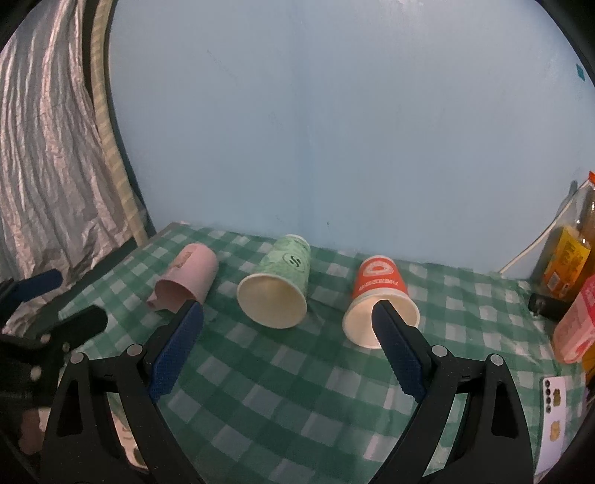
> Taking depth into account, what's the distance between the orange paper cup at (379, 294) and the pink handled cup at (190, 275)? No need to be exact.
Roughly 232 mm
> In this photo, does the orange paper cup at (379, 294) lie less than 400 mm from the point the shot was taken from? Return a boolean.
True
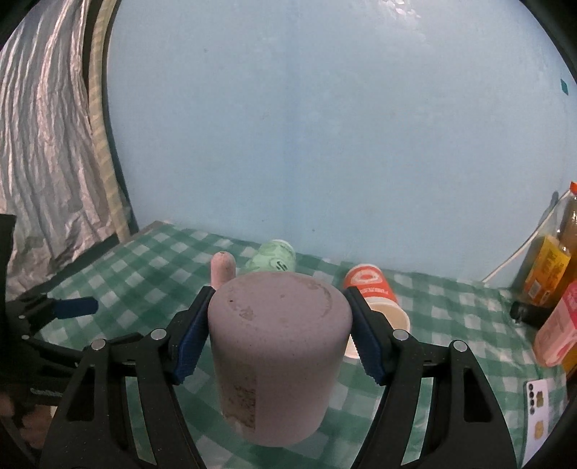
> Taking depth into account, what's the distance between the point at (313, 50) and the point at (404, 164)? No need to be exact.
Roughly 223 mm
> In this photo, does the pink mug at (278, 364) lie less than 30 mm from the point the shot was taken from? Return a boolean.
False
